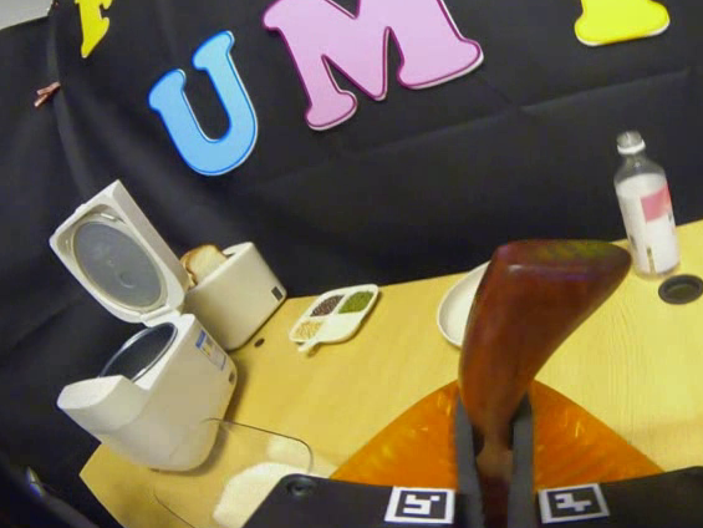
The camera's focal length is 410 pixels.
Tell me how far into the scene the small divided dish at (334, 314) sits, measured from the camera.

71.8 cm

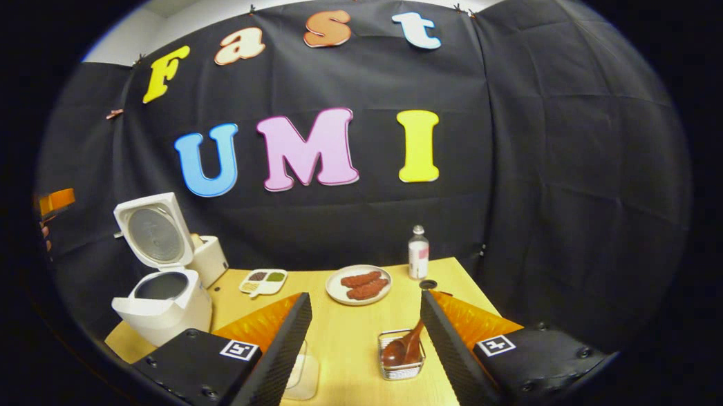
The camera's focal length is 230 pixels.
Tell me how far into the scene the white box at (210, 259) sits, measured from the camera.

68.2 cm

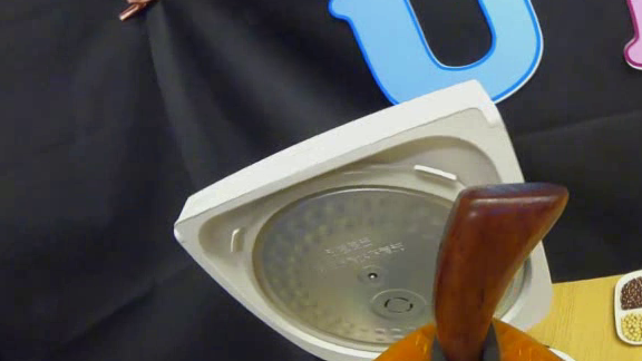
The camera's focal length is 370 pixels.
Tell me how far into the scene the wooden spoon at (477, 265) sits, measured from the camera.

8.7 cm

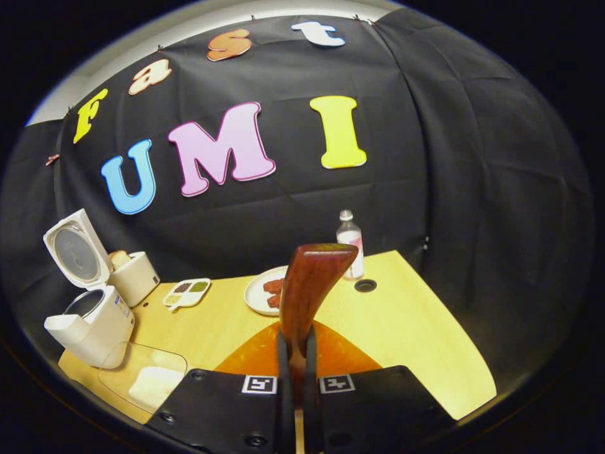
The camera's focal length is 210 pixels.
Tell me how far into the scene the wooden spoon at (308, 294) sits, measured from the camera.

9.3 cm

